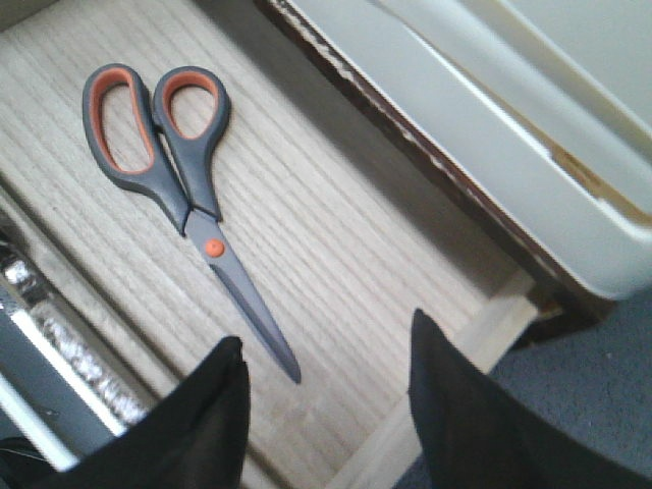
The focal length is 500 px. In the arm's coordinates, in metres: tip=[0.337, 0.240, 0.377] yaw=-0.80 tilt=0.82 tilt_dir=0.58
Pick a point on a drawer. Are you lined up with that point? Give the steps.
Drawer: pixel (347, 241)
Spot straight below the gripper: (279, 422)
Error right in the image: about 0.033 m
Error up in the image: about 0.092 m
Image right, in the arm's axes = (cos(yaw), sin(yaw)) = (cos(-0.80), sin(-0.80)) = (0.697, -0.717)
Image up, in the arm's axes = (-sin(yaw), cos(yaw)) = (0.717, 0.697)
Move = error right * image right + error up * image up = 0.033 * (0.697, -0.717) + 0.092 * (0.717, 0.697) = (0.089, 0.040) m
New position = tip + move = (0.337, 0.240) + (0.089, 0.040) = (0.426, 0.280) m
Length of the move = sqrt(0.089^2 + 0.040^2) = 0.098 m
Lined up (within 0.02 m)? 0.098 >= 0.02, so no
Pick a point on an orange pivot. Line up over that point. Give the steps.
Orange pivot: pixel (214, 247)
Spot straight below the gripper: (279, 422)
Error right in the image: about -0.037 m
Error up in the image: about 0.081 m
Image right, in the arm's axes = (cos(yaw), sin(yaw)) = (cos(-0.80), sin(-0.80)) = (0.697, -0.717)
Image up, in the arm's axes = (-sin(yaw), cos(yaw)) = (0.717, 0.697)
Move = error right * image right + error up * image up = -0.037 * (0.697, -0.717) + 0.081 * (0.717, 0.697) = (0.032, 0.083) m
New position = tip + move = (0.337, 0.240) + (0.032, 0.083) = (0.369, 0.323) m
Length of the move = sqrt(0.032^2 + 0.083^2) = 0.089 m
Lined up already (within 0.02 m)? 0.089 >= 0.02, so no
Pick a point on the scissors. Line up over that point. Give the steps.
Scissors: pixel (188, 201)
Spot straight below the gripper: (279, 422)
Error right in the image: about -0.051 m
Error up in the image: about 0.107 m
Image right, in the arm's axes = (cos(yaw), sin(yaw)) = (cos(-0.80), sin(-0.80)) = (0.697, -0.717)
Image up, in the arm's axes = (-sin(yaw), cos(yaw)) = (0.717, 0.697)
Move = error right * image right + error up * image up = -0.051 * (0.697, -0.717) + 0.107 * (0.717, 0.697) = (0.041, 0.111) m
New position = tip + move = (0.337, 0.240) + (0.041, 0.111) = (0.378, 0.351) m
Length of the move = sqrt(0.041^2 + 0.111^2) = 0.118 m
Lined up already (within 0.02 m)? 0.118 >= 0.02, so no
